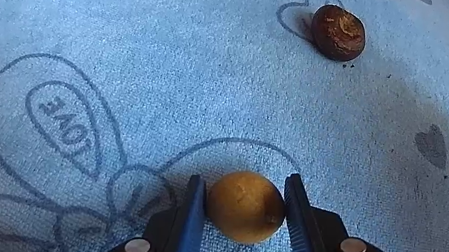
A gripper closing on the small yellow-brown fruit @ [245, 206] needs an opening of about 2.5 cm.
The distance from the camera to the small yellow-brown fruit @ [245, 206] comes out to 10.5 cm.
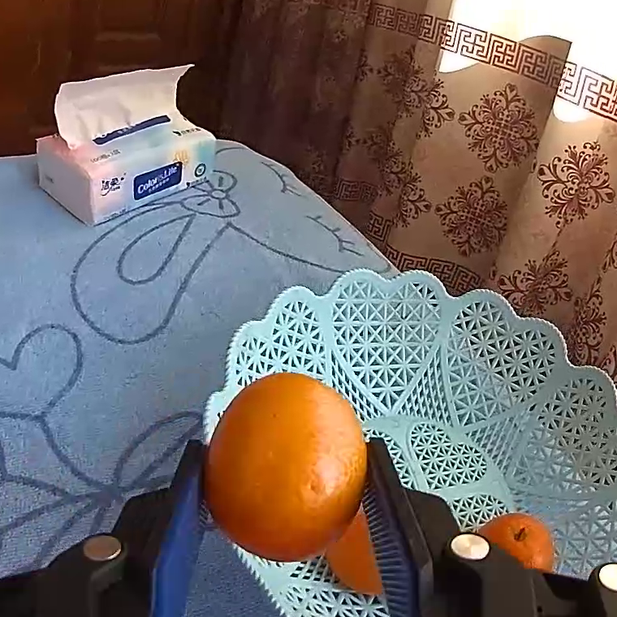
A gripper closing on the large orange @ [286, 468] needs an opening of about 3.7 cm.
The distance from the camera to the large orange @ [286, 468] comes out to 9.8 cm.
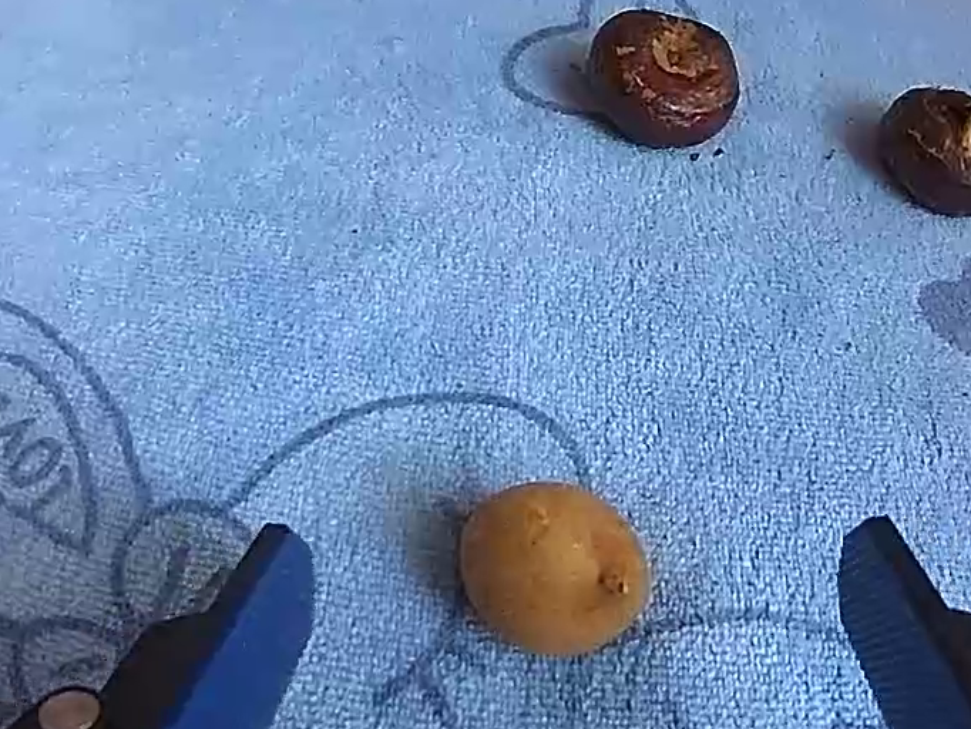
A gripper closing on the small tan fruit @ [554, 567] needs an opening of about 2.9 cm.
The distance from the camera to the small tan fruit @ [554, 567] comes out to 12.0 cm.
